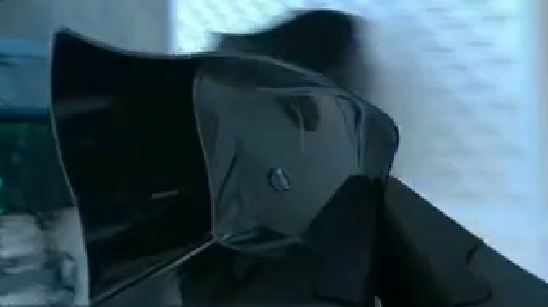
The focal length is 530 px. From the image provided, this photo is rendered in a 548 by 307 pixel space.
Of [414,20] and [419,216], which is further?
[414,20]

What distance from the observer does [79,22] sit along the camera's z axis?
2.653 m

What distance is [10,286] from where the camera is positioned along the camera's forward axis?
2.781 metres

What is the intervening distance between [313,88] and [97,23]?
259.0 cm

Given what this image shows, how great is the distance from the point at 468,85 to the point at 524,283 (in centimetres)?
14.1

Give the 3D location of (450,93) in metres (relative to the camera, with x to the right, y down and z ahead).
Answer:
(0.068, -0.023, 0.196)

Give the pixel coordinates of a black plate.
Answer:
(208,164)

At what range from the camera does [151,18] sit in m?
2.164

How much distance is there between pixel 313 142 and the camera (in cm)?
13.1

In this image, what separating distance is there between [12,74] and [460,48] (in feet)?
10.320

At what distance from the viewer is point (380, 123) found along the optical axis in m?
0.119

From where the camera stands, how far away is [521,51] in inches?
6.93

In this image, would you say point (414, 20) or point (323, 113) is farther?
point (414, 20)

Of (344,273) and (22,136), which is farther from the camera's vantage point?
(22,136)

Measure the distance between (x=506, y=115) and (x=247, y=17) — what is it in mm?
152

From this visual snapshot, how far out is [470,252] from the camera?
0.232 ft

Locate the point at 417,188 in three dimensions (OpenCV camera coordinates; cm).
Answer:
(5.8, 1.4, 20.8)

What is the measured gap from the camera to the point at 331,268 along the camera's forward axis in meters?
0.068
